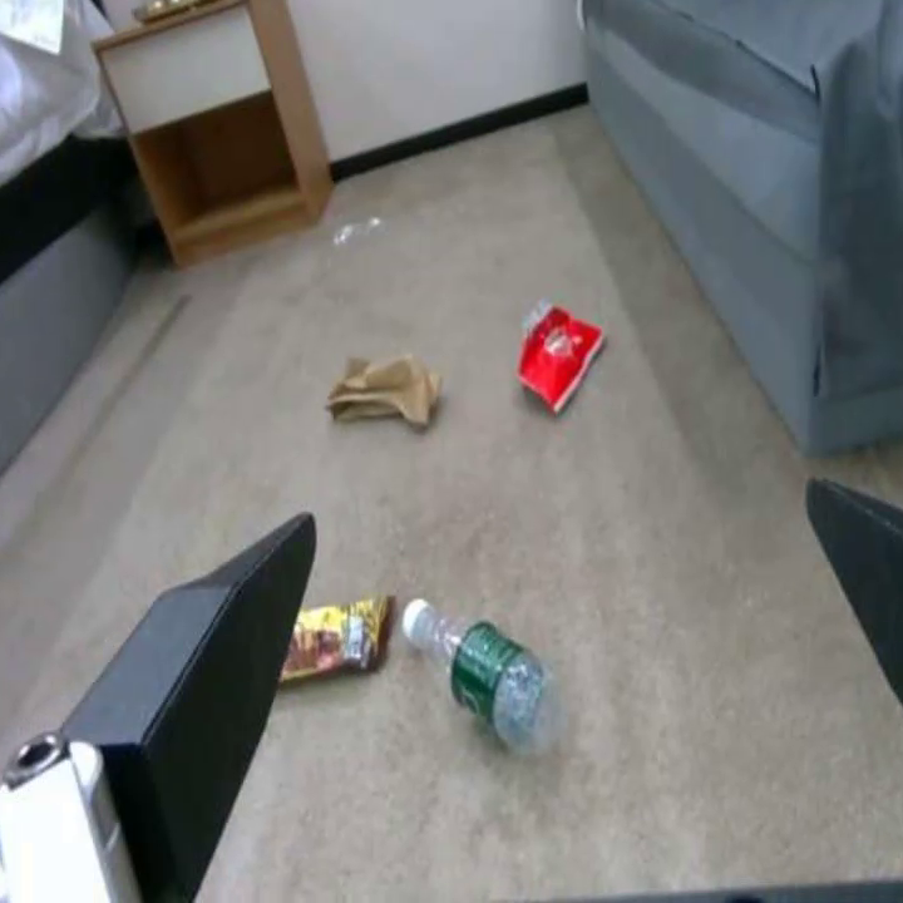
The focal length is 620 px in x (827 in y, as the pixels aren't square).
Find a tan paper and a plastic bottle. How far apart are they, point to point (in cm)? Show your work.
Tan paper: pixel (386, 386), depth ~ 89.6 cm
Plastic bottle: pixel (503, 685), depth ~ 48.7 cm
Difference across the image ~ 27.1 cm
Depth difference = 89.6 - 48.7 = 40.9 cm
Straight-line distance = sqrt(difference across the image**2 + depth difference**2) = sqrt(27.1**2 + 40.9**2) = 49.1 cm
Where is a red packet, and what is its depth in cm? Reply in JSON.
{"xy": [562, 343], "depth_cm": 88.3}
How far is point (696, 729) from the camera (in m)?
0.497
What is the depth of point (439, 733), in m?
0.547
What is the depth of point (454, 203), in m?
1.537
